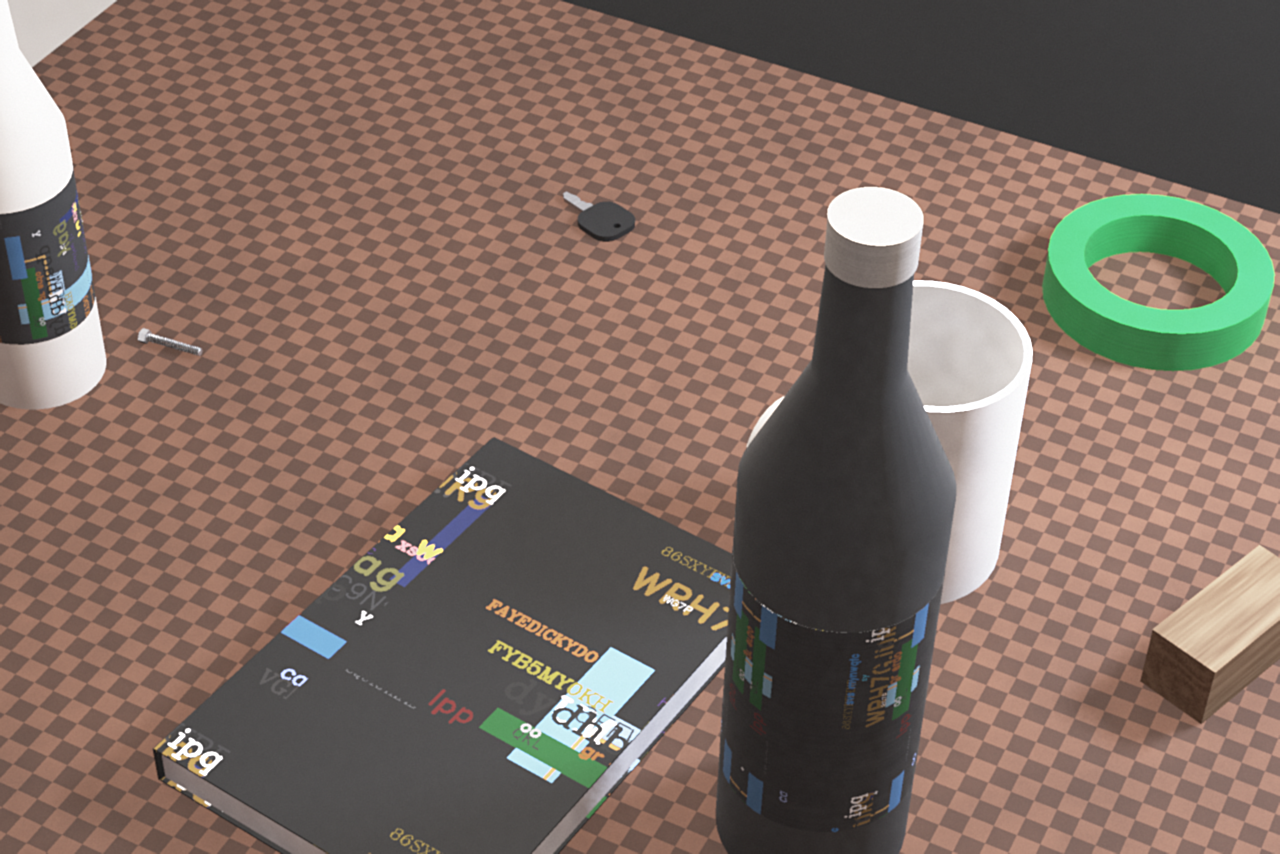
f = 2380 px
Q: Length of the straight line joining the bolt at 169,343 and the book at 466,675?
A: Close to 27.4 cm.
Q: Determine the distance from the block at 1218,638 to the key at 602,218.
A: About 40.9 cm, straight-line.
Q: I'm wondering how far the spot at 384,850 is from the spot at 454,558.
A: Straight line: 15.8 cm.
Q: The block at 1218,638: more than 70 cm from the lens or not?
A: yes
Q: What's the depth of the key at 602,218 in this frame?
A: 123.4 cm or so.
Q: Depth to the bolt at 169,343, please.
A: Somewhere near 115.3 cm.
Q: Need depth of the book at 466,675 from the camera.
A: It's about 97.8 cm away.
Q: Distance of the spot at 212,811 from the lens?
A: Around 94.7 cm.
